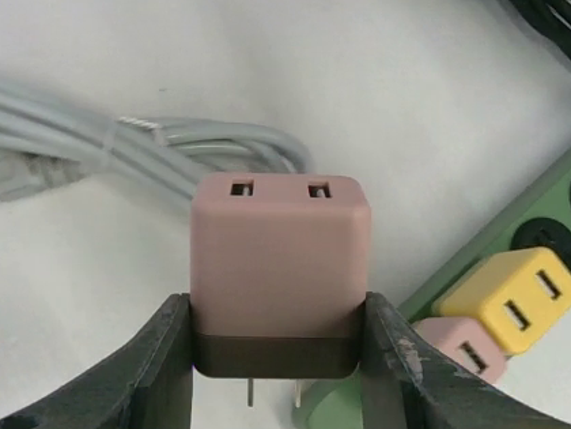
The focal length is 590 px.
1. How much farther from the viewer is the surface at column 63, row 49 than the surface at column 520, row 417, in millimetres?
Estimated 203 millimetres.
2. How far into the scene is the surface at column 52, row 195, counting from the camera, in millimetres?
That's 263 millimetres.
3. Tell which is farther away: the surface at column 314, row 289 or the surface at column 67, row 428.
Looks like the surface at column 314, row 289.
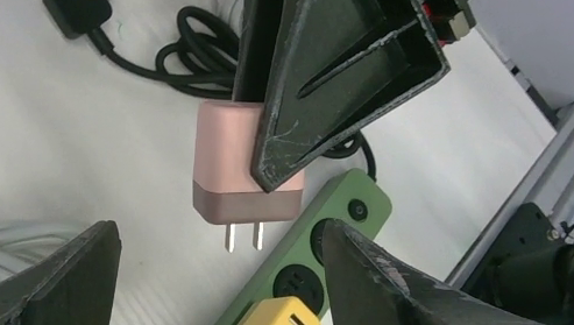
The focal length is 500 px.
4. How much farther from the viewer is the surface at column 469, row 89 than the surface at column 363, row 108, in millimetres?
Estimated 340 millimetres.
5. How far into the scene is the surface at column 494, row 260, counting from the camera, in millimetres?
That's 448 millimetres.
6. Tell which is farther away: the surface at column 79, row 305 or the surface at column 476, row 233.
Looks like the surface at column 476, row 233.
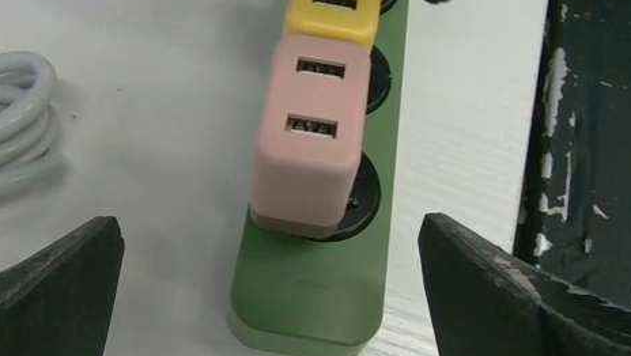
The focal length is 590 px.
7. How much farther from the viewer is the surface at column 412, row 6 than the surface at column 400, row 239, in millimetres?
Estimated 49 millimetres.
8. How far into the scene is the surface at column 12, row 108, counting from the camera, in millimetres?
That's 180 millimetres.
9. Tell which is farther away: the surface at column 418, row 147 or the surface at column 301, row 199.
Looks like the surface at column 418, row 147.
